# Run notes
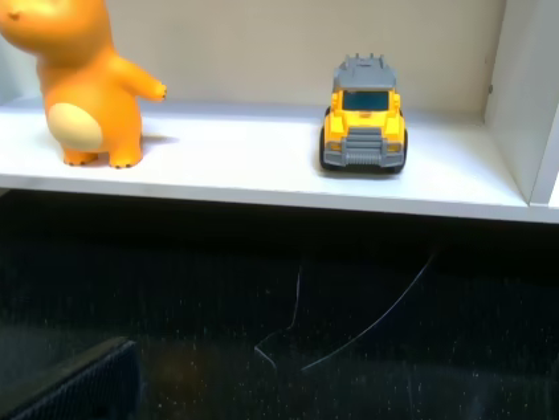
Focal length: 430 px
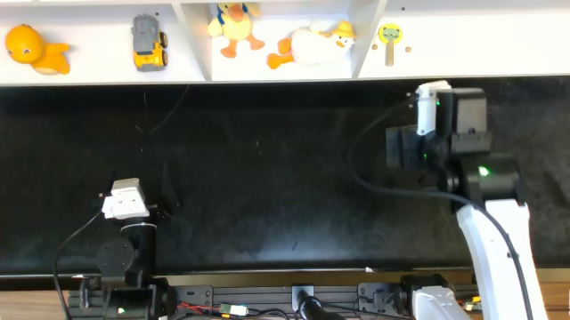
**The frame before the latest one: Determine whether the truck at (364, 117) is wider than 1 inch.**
Yes.

